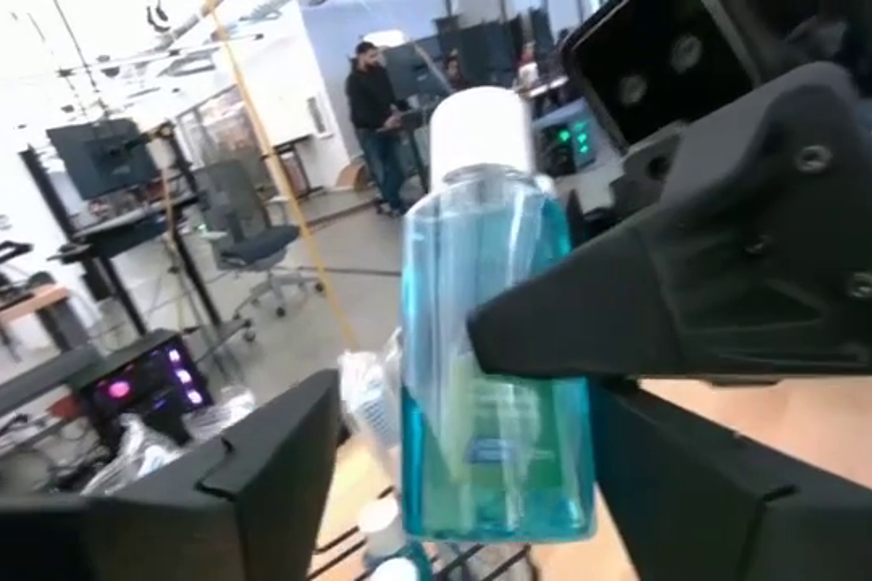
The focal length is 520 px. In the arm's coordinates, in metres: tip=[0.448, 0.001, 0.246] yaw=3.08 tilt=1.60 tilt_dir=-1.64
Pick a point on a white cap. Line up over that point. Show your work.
White cap: pixel (483, 118)
Spot straight below the gripper: (454, 387)
Error right in the image ≈ 0.019 m
Error up in the image ≈ 0.017 m
Image right, in the arm's axes = (cos(yaw), sin(yaw)) = (cos(3.08), sin(3.08)) = (-0.998, 0.062)
Image up, in the arm's axes = (-sin(yaw), cos(yaw)) = (-0.062, -0.998)
Move = error right * image right + error up * image up = 0.019 * (-0.998, 0.062) + 0.017 * (-0.062, -0.998) = (-0.020, -0.016) m
Target = tip + move = (0.448, 0.001) + (-0.020, -0.016) = (0.428, -0.015) m
Distance to move = sqrt((-0.020)^2 + (-0.016)^2) = 0.026 m
Lined up before moving (within 0.02 m)? 0.026 >= 0.02, so no
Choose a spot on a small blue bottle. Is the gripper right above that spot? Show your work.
Small blue bottle: pixel (496, 444)
Spot straight below the gripper: (454, 387)
Error right in the image ≈ 0.005 m
Error up in the image ≈ -0.024 m
Image right, in the arm's axes = (cos(yaw), sin(yaw)) = (cos(3.08), sin(3.08)) = (-0.998, 0.062)
Image up, in the arm's axes = (-sin(yaw), cos(yaw)) = (-0.062, -0.998)
Move = error right * image right + error up * image up = 0.005 * (-0.998, 0.062) + (-0.024) * (-0.062, -0.998) = (-0.004, 0.024) m
Target = tip + move = (0.448, 0.001) + (-0.004, 0.024) = (0.444, 0.025) m
Distance to move = sqrt((-0.004)^2 + 0.024^2) = 0.024 m
Lined up (within 0.02 m)? 0.024 >= 0.02, so no
